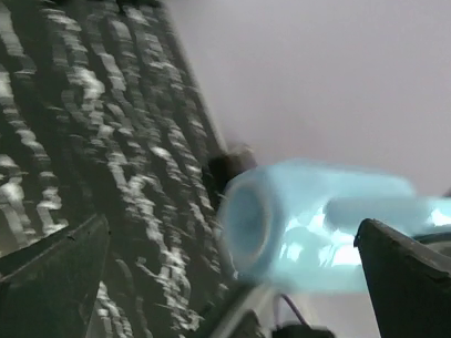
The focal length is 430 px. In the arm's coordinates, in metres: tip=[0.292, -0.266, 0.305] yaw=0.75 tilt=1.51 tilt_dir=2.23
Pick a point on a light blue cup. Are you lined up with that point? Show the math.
Light blue cup: at (290, 215)
Going straight down, the gripper lands: left of the image
Offset right in the image: about 0.064 m
Offset up in the image: about 0.035 m
Image right, in the arm's axes = (cos(yaw), sin(yaw)) = (cos(0.75), sin(0.75)) = (0.732, 0.682)
Image up, in the arm's axes = (-sin(yaw), cos(yaw)) = (-0.682, 0.732)
Move = offset right * image right + offset up * image up = 0.064 * (0.732, 0.682) + 0.035 * (-0.682, 0.732) = (0.023, 0.069) m
Goal = tip + move = (0.292, -0.266) + (0.023, 0.069) = (0.315, -0.197) m
Length of the move = sqrt(0.023^2 + 0.069^2) = 0.073 m
Lined up (within 0.02 m)? 0.073 >= 0.02, so no
